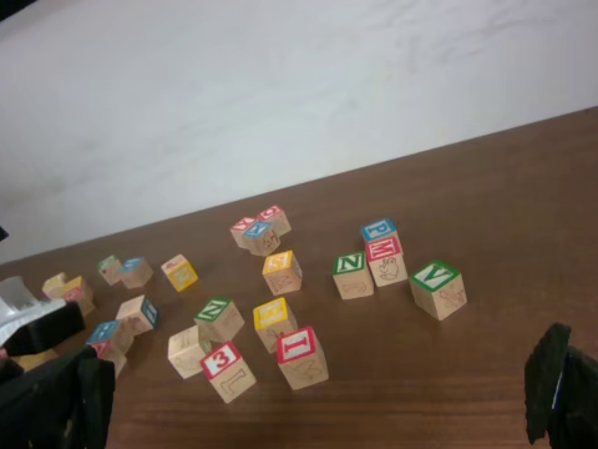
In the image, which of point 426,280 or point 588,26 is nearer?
point 426,280

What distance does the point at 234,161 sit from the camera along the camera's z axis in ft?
2.17

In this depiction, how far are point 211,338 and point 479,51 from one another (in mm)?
471

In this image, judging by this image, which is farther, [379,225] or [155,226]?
[155,226]

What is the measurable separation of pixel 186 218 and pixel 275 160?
0.666 ft

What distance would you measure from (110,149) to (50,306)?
1.508ft

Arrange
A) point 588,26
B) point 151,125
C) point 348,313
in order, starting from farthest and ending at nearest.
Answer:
point 151,125, point 588,26, point 348,313

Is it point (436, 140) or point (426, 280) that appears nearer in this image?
point (426, 280)

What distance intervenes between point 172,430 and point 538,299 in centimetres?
30.0

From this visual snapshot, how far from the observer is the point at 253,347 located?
36.9 centimetres

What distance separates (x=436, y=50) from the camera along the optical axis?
52.0 cm

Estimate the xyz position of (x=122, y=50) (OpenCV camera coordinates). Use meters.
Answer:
(-0.262, -0.258, 0.596)

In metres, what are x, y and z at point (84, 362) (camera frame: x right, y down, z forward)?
(-0.044, 0.028, 0.082)

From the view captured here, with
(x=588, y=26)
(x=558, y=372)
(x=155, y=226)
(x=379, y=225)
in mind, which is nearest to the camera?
(x=558, y=372)

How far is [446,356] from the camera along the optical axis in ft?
0.94

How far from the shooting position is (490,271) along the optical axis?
1.123ft

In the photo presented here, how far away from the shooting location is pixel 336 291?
39.5 centimetres

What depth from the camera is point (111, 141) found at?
685 mm

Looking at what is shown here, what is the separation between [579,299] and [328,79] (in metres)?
0.41

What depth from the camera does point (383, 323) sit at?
0.34 metres

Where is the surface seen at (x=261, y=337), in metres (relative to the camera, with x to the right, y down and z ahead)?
(-0.033, 0.097, 0.347)

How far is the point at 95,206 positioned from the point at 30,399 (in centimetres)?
78.7

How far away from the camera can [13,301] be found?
290 mm
